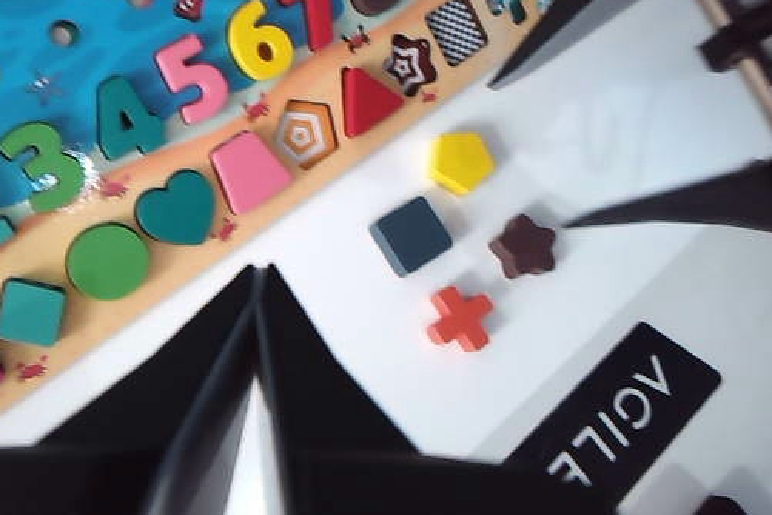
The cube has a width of 4 cm.
